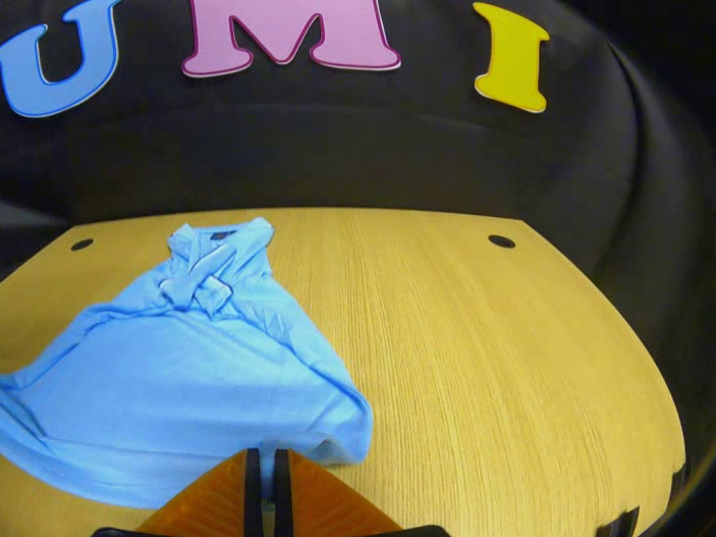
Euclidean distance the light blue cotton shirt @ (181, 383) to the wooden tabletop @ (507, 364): 12 in
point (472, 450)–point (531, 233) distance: 22 in
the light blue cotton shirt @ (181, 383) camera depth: 9 in
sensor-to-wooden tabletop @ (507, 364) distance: 11 in
